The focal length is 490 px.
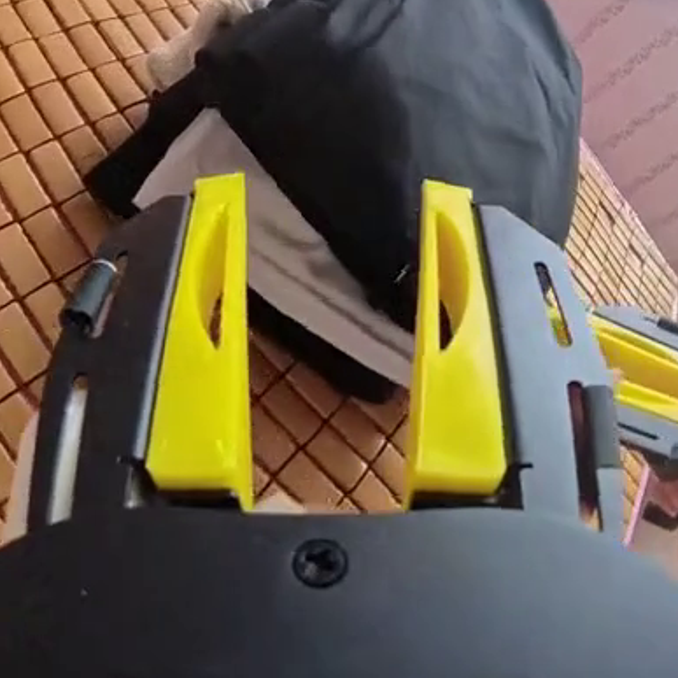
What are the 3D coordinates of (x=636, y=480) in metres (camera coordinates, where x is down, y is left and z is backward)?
(0.165, -0.298, -0.462)

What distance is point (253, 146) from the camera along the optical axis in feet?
0.734

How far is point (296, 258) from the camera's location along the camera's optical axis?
0.793 feet

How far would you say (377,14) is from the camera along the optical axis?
0.198 metres

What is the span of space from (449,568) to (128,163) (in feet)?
0.854

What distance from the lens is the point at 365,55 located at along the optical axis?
19.3 centimetres

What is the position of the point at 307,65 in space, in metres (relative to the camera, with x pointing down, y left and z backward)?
(-0.121, 0.015, -0.198)

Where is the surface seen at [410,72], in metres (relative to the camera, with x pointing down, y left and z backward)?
(-0.122, -0.035, -0.206)

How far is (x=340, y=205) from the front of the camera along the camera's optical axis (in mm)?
227

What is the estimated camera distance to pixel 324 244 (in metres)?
0.244

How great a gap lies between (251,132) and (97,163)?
0.333ft

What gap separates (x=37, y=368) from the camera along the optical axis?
222mm

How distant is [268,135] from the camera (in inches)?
8.60

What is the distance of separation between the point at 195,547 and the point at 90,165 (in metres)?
0.268

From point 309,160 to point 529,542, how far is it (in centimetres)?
19.9

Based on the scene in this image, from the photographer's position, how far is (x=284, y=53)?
0.645 ft

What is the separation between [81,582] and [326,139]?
20.2 centimetres
